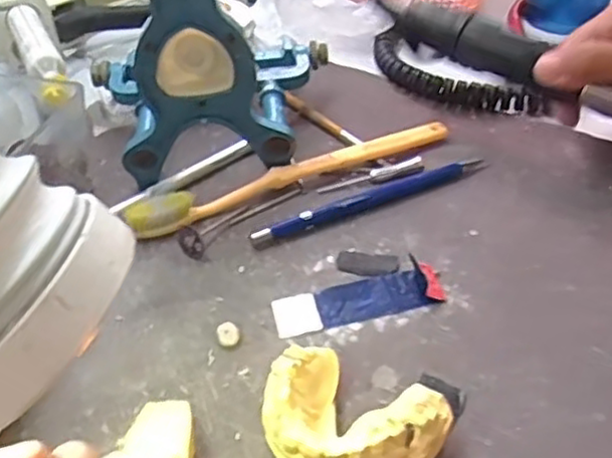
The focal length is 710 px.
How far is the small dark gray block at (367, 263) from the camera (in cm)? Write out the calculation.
Edge pixels: (335, 260), (399, 268)
Real span parallel to the image plane: about 3.0 cm
Span in the image = sqrt((399 - 335)^2 + (268 - 260)^2) = 64 px
Depth = focal length * real span / span in the image = 710 * 3.0 / 64 = 33.3 cm
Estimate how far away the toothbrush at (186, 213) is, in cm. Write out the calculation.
Edge pixels: (124, 223), (447, 138)
Real span parallel to the image plane: about 18.2 cm
Span in the image = sqrt((447 - 124)^2 + (223 - 138)^2) = 334 px
Depth = focal length * real span / span in the image = 710 * 18.2 / 334 = 38.7 cm
